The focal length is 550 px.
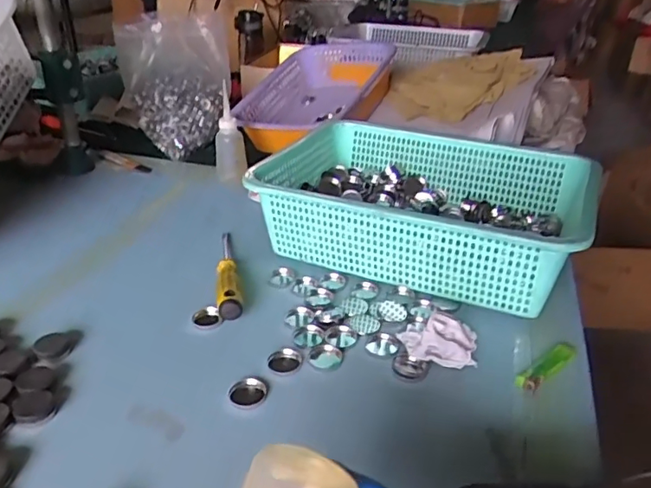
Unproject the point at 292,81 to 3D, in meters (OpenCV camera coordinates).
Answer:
(-0.078, -0.381, 1.298)

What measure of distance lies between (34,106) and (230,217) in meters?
0.466

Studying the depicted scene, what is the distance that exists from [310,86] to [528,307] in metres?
0.846

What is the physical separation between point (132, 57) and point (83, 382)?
77.8 cm

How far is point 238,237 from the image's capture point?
0.790 meters

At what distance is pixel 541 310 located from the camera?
23.95 inches

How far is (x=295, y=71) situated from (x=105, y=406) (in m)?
0.954

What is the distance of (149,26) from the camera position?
1102 mm

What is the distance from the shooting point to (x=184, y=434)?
1.566 ft

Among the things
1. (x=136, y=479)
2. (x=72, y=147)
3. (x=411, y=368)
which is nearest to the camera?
(x=136, y=479)

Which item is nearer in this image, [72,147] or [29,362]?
[29,362]

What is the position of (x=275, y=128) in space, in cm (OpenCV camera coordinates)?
(-9.0, -21.0, 100.5)

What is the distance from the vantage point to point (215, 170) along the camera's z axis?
1013mm

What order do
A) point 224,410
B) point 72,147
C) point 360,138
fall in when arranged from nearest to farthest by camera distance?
point 224,410 < point 360,138 < point 72,147

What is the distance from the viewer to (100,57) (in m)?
1.422

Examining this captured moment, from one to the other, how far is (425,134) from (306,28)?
5.833 feet

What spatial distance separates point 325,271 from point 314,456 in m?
0.420

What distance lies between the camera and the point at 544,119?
102.3 centimetres

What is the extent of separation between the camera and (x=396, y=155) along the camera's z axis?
856mm

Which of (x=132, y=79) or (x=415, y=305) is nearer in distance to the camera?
(x=415, y=305)

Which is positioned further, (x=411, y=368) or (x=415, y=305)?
(x=415, y=305)

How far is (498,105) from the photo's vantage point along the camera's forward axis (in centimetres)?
106.6

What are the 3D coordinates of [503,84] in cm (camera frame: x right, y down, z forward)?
(34.5, -31.0, 107.4)
